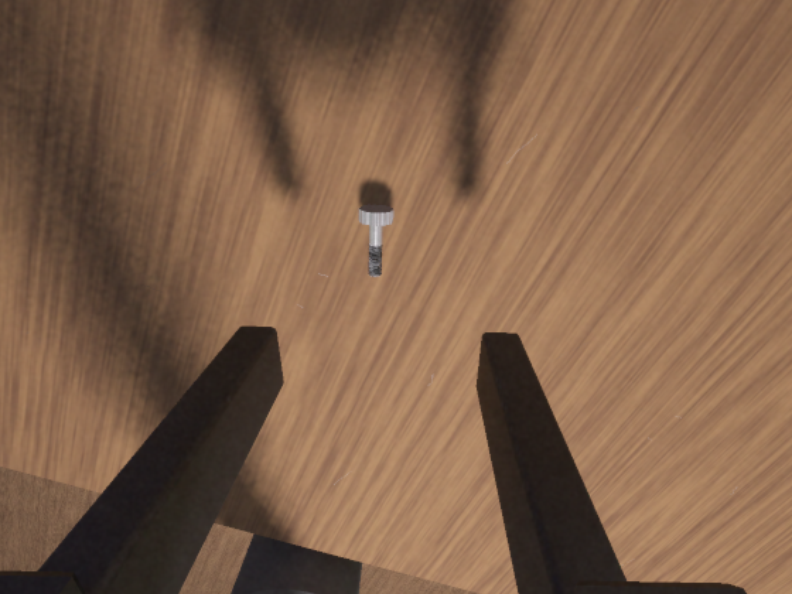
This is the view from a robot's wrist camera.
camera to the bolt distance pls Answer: 14.5 cm
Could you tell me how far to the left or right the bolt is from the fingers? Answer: left 0.5 cm
